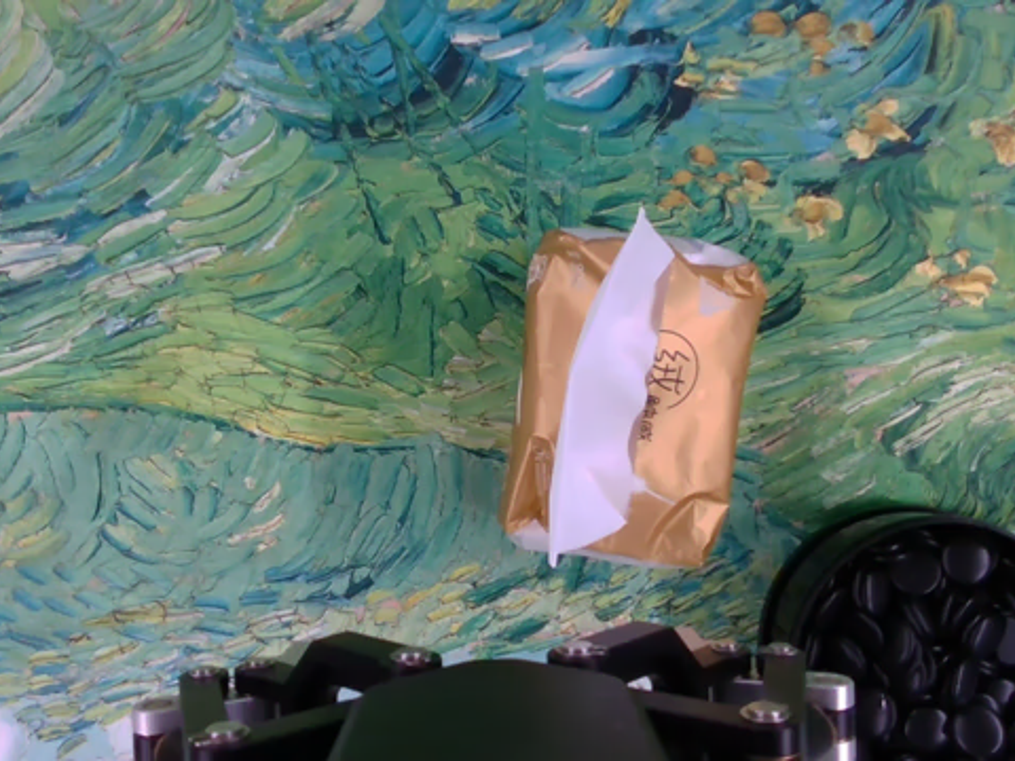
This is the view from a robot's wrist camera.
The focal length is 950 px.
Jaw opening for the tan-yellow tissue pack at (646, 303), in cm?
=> The tan-yellow tissue pack at (646, 303): about 8.9 cm.
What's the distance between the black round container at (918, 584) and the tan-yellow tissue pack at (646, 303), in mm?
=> I get 171 mm.
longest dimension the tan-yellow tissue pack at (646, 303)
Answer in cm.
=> Looks like 13.3 cm.
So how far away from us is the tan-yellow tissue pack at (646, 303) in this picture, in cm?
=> It's about 35.9 cm away.
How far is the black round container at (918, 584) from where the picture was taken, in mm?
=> Estimated at 402 mm.
